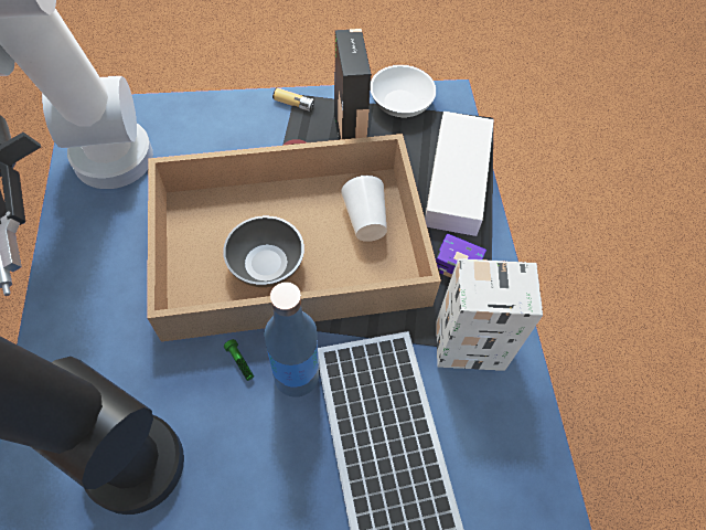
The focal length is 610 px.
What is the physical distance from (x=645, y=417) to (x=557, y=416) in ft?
3.350

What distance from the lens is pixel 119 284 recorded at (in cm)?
88.2

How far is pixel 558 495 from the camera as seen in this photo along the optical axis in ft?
2.472

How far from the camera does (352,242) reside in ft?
3.031

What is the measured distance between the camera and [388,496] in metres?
0.729

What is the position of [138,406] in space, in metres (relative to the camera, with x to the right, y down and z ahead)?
(-0.201, 0.133, 0.577)

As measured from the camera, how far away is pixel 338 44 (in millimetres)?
887

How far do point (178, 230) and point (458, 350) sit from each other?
45.3 centimetres

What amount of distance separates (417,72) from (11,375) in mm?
842

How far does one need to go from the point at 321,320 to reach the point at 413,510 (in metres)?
0.278

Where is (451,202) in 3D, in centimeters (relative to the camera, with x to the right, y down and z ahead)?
(14.8, -9.3, 91.6)

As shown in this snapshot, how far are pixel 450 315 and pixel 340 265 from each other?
218 mm

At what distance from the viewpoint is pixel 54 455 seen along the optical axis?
55.2 cm

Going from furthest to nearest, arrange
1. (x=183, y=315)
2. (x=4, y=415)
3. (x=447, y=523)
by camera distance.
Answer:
(x=183, y=315) → (x=447, y=523) → (x=4, y=415)

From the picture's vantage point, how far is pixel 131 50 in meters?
2.303

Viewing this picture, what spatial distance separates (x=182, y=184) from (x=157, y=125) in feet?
0.509

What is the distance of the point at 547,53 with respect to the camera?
237.1cm

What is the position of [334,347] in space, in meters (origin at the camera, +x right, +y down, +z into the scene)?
(-0.024, 0.111, 0.826)

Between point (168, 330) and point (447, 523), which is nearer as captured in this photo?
point (447, 523)

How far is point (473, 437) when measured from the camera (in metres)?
0.786

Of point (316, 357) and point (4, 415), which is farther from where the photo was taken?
point (316, 357)

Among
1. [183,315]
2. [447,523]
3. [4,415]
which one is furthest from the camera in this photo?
[183,315]
